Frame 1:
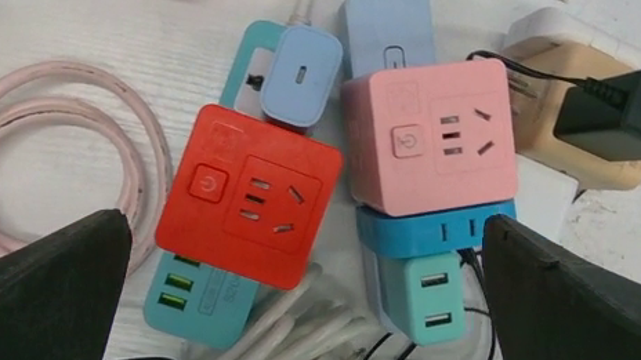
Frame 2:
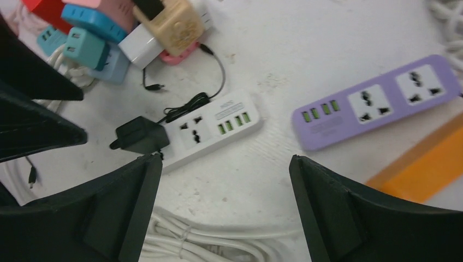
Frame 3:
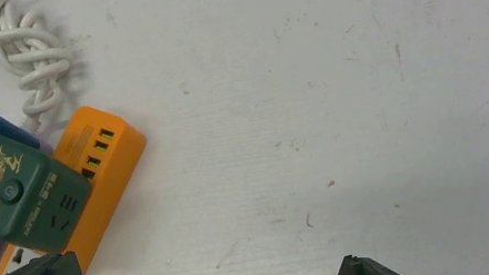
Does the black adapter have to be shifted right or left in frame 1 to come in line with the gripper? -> left
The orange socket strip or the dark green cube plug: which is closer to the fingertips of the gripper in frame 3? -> the dark green cube plug
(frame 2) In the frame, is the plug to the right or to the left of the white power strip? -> left
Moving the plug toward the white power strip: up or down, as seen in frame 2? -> down
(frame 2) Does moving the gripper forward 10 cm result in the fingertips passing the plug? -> nope
